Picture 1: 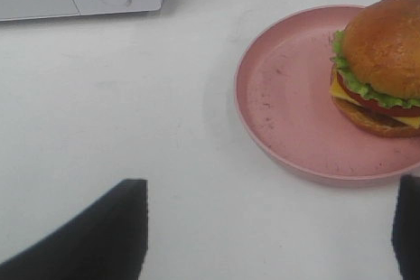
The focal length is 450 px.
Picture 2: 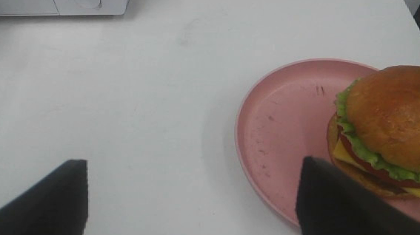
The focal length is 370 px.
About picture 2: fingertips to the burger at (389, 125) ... 23 centimetres.
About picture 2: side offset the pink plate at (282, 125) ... 10 centimetres right.
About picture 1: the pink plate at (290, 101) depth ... 44 centimetres.
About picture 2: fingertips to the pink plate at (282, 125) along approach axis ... 26 centimetres.
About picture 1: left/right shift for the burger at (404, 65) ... 11 centimetres right.
